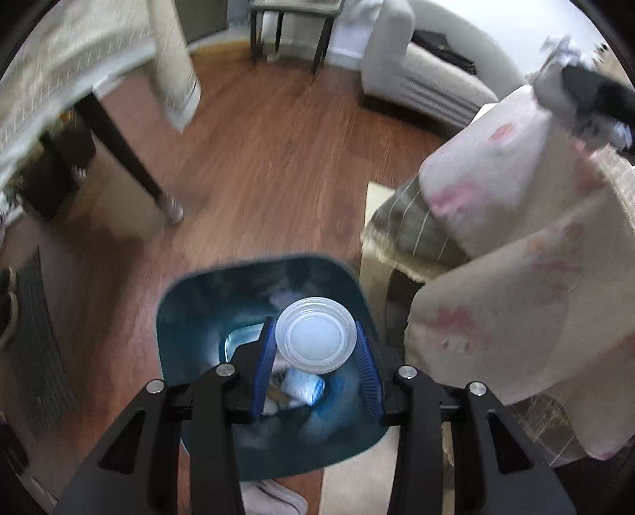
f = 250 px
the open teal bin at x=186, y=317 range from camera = 0.269 m
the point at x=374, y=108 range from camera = 0.971 m
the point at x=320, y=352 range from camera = 0.111 m
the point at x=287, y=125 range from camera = 0.796 m
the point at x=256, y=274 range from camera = 0.276 m
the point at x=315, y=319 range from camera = 0.122 m
